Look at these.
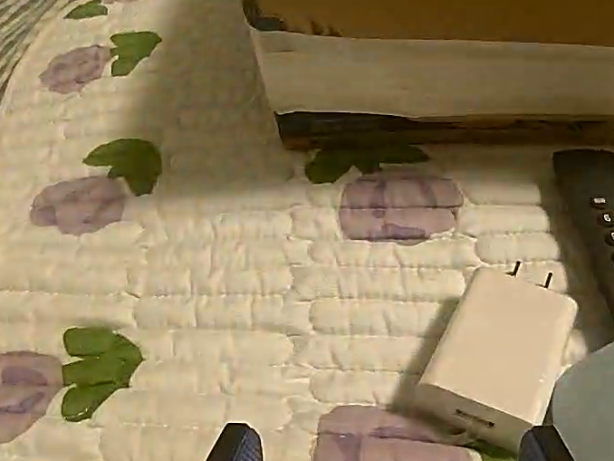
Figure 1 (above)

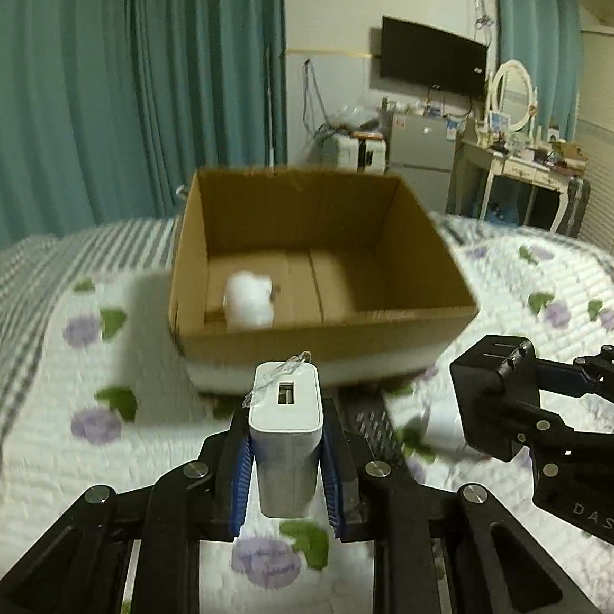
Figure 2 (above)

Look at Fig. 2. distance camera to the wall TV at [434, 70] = 1369 mm.
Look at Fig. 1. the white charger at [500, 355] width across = 39 mm.
